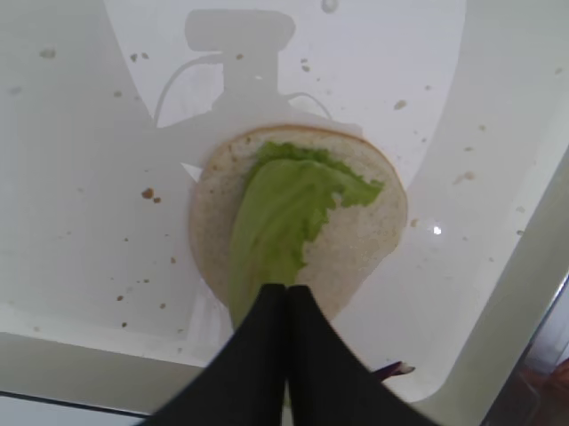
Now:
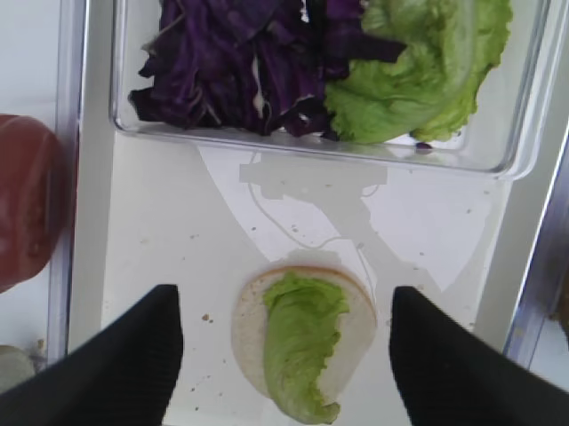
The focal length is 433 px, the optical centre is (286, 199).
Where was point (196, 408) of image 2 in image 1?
[124, 324]
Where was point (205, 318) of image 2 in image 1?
[148, 195]
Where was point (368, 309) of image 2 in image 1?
[399, 198]
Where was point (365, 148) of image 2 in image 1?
out of view
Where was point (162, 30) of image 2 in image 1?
out of view
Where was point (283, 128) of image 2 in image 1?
out of view
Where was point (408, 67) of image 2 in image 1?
out of view
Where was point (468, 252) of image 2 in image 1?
[543, 130]
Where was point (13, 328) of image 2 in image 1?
out of view
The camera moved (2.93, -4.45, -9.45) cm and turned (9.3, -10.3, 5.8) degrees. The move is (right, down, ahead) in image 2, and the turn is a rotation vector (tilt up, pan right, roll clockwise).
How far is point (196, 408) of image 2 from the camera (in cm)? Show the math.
In image 1: (124, 324)
Lens distortion: small
With the camera's turn undone = (124, 324) rotated by (-9.3, 10.3, -5.8) degrees = (218, 409)
Disparity in x = 218 - 196 = 22 px
Pixels from centre = 218 - 286 = -68 px
Depth = (focal length · move right - pixels from centre · move ahead) / disparity = (433 · 2.93 - (-68) · (-9.45)) / 22 = (1268.69 - 642.6) / 22 = 626.09 / 22 = 28.5 cm
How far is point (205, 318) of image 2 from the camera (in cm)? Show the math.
In image 1: (148, 195)
Lens distortion: small
With the camera's turn undone = (148, 195) rotated by (-9.3, 10.3, -5.8) degrees = (232, 274)
Disparity in y = 274 - 318 = -44 px
Pixels from centre = 274 - 199 = 75 px
Depth = (focal length · move down - pixels from centre · move ahead) / disparity = (433 · (-4.45) - 75 · (-9.45)) / (-44) = (-1926.85 - (-708.75)) / (-44) = -1218.1 / (-44) = 27.7 cm
